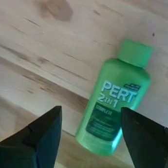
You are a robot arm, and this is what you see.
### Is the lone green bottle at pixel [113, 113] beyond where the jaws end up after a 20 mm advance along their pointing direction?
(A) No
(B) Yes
(A)

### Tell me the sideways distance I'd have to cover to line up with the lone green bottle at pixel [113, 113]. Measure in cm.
right: 1.6 cm

